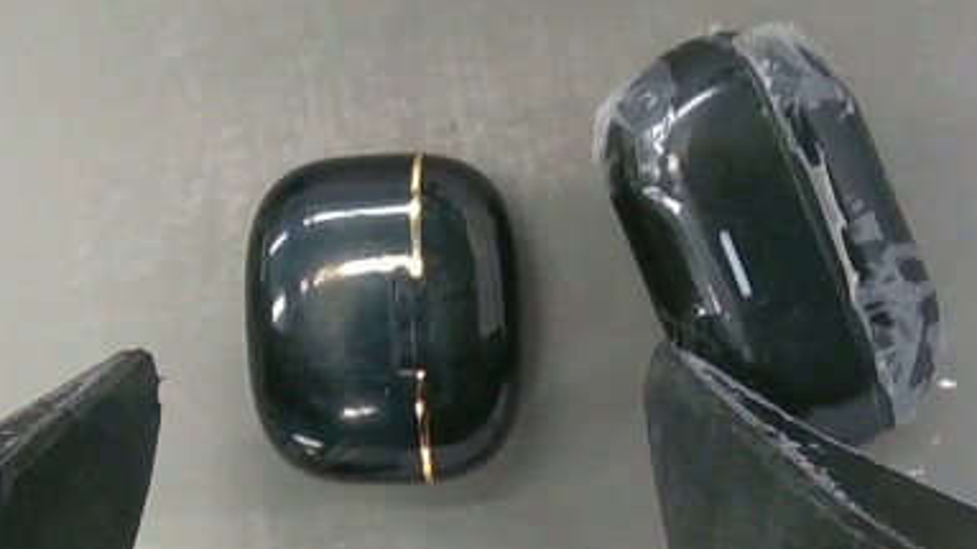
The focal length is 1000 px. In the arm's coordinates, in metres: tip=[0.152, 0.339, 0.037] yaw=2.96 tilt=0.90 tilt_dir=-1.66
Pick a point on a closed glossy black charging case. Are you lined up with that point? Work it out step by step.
Closed glossy black charging case: pixel (381, 320)
Going straight down, the gripper lands at: (404, 381)
Error right in the image: about -0.004 m
Error up in the image: about 0.009 m
Image right, in the arm's axes = (cos(yaw), sin(yaw)) = (cos(2.96), sin(2.96)) = (-0.984, 0.181)
Image up, in the arm's axes = (-sin(yaw), cos(yaw)) = (-0.181, -0.984)
Move = error right * image right + error up * image up = -0.004 * (-0.984, 0.181) + 0.009 * (-0.181, -0.984) = (0.002, -0.010) m
Goal = tip + move = (0.152, 0.339) + (0.002, -0.010) = (0.154, 0.329) m
Length of the move = sqrt(0.002^2 + (-0.010)^2) = 0.010 m
Lined up (within 0.02 m)? 0.010 < 0.02, so yes
